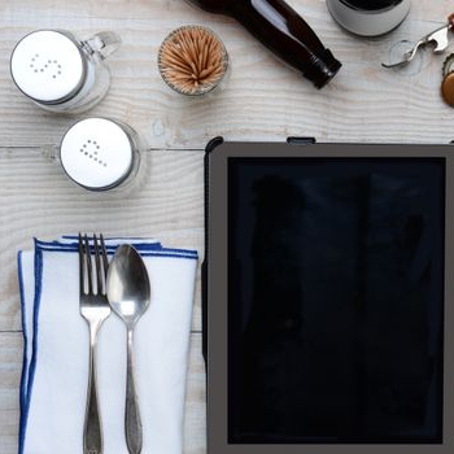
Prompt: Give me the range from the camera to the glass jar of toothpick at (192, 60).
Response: 30.1 inches

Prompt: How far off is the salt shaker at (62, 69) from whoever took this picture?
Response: 29.7 inches

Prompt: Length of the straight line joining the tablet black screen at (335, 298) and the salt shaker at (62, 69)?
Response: 9.5 inches

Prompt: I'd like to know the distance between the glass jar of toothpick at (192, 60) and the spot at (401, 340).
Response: 9.4 inches

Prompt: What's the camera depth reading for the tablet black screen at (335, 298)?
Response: 30.3 inches

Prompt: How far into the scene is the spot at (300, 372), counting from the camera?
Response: 30.4 inches

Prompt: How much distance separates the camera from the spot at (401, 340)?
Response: 30.2 inches

